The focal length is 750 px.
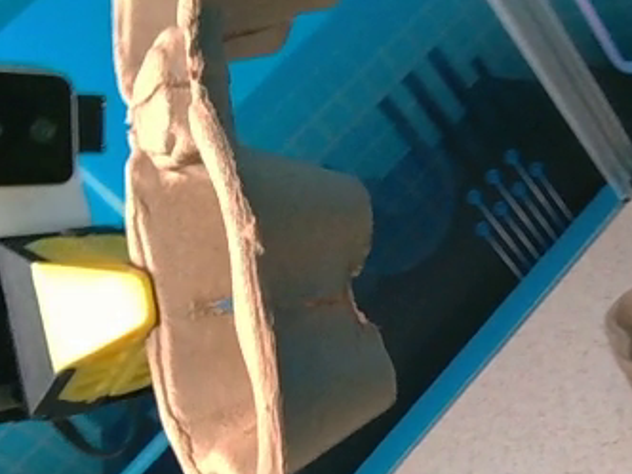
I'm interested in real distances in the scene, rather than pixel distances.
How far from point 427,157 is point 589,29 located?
24.5cm

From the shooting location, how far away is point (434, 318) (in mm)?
941

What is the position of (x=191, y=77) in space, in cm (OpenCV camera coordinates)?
(-2.6, -3.4, 17.0)

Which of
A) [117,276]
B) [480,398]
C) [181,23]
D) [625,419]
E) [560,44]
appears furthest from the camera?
[560,44]

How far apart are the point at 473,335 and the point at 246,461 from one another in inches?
31.61

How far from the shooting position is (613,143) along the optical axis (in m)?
0.97

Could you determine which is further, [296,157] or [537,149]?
[537,149]

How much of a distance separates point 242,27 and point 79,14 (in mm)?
633

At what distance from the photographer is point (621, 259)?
0.85 metres

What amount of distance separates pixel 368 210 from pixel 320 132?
0.68m

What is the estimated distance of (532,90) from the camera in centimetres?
95.3

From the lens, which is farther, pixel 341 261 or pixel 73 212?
pixel 73 212

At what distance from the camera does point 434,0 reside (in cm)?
89.4

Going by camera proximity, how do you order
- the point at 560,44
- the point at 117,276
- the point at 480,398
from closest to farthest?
the point at 117,276 → the point at 480,398 → the point at 560,44

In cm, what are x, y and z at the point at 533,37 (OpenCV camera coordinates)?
(27.1, -24.8, 92.4)

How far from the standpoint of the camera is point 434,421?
0.89m

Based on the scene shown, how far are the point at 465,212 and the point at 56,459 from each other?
547 mm

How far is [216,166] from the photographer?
0.516 ft

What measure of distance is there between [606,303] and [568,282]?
87 millimetres

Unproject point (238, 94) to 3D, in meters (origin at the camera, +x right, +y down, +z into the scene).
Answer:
(-0.078, -0.150, 0.832)

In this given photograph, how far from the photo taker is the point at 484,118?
935mm

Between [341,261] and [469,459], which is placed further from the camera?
[469,459]

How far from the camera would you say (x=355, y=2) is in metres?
0.86
